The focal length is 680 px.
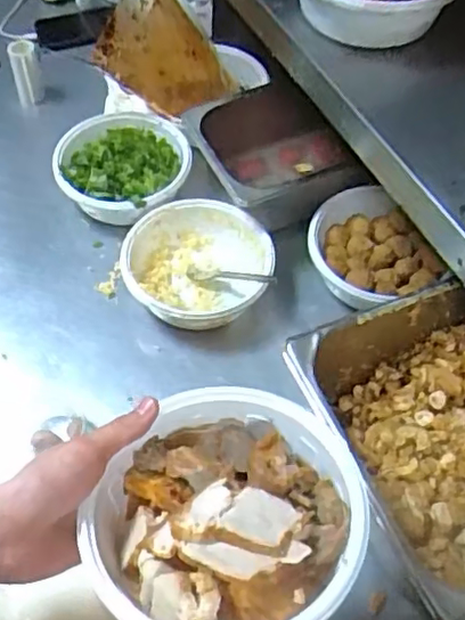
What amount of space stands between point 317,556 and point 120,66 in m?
0.679

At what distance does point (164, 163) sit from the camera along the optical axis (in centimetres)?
91.1

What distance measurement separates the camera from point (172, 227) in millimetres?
870

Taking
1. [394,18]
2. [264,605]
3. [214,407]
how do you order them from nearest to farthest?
[264,605], [214,407], [394,18]

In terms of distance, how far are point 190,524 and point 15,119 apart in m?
0.863

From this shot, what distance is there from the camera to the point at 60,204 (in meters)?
0.901

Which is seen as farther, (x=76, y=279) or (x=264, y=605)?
(x=76, y=279)

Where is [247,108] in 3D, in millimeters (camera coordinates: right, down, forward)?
(19, -257, 893)

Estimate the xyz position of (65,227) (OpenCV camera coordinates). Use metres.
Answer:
(-0.216, -0.106, 0.879)

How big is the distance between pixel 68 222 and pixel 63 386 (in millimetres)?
233

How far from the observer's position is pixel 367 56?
2.376ft

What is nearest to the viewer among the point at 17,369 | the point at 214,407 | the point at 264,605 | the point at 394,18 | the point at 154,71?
the point at 264,605

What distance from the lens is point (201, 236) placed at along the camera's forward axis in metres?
0.860

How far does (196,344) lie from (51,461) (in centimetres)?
41.3

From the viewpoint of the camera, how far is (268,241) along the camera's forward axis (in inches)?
32.21

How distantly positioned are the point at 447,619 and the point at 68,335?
0.500 m

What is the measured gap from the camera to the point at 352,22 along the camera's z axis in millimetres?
680

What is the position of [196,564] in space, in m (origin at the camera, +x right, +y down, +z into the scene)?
(-0.020, 0.144, 0.375)

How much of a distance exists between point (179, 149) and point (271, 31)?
212mm

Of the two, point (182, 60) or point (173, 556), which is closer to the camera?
point (173, 556)

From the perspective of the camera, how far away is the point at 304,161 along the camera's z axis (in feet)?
3.028

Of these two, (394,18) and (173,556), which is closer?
(173,556)

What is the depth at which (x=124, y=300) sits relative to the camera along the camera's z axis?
32.02 inches
